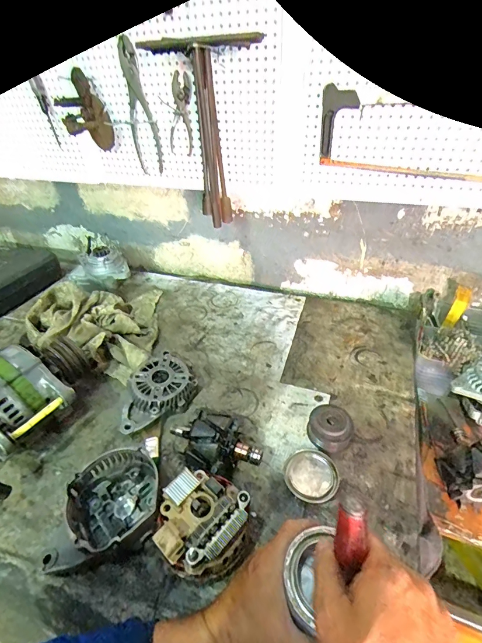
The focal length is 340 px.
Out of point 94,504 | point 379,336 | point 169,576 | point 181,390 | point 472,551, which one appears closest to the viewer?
point 169,576

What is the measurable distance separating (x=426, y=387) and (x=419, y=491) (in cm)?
26.7

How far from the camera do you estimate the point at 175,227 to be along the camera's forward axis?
92.6 cm

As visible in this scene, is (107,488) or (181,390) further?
(181,390)

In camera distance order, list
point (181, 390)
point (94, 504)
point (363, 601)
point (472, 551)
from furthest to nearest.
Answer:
point (472, 551) → point (181, 390) → point (94, 504) → point (363, 601)

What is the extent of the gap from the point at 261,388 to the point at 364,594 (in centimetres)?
39.9

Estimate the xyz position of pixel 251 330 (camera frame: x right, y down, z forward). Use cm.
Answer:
(2.3, 2.1, 76.8)

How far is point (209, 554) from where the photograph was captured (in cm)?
34.1

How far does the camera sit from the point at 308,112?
0.626m

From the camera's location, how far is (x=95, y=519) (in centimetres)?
46.1

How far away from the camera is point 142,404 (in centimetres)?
57.3

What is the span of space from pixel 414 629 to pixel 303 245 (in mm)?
726

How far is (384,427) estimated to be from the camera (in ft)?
1.826

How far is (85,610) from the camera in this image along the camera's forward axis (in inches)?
15.20

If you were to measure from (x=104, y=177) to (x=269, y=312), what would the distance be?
0.568 m

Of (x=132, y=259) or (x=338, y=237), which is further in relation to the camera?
(x=132, y=259)

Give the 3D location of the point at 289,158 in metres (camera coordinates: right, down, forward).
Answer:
(0.098, -0.330, 0.687)

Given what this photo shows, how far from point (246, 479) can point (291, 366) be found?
9.55 inches

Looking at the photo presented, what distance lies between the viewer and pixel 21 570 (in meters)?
0.417

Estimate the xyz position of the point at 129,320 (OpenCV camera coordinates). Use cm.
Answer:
(-24.7, -0.2, 74.9)

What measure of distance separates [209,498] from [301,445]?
0.194 m

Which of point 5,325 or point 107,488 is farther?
point 5,325

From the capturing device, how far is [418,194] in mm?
652
